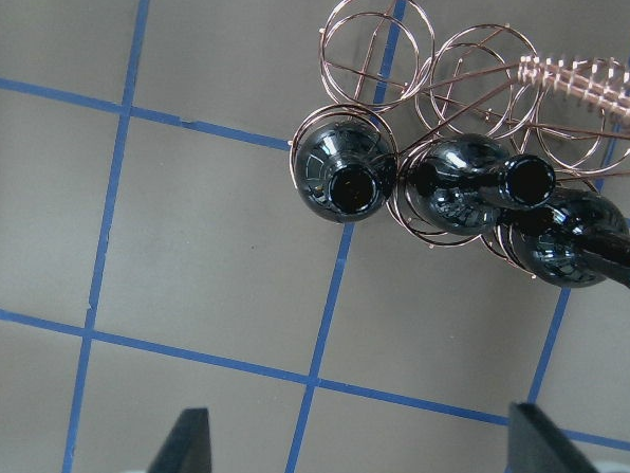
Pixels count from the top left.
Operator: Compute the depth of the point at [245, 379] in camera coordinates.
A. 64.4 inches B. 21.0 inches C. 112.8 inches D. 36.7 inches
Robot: B.
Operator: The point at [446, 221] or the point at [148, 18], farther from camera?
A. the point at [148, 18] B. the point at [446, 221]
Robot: A.
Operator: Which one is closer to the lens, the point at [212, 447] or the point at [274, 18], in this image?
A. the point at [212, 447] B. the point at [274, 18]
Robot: B.
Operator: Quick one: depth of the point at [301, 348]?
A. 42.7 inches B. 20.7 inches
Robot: B.
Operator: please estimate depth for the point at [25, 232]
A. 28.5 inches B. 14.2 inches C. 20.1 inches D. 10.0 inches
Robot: C.
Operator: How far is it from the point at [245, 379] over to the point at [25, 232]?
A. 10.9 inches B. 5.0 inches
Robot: A.
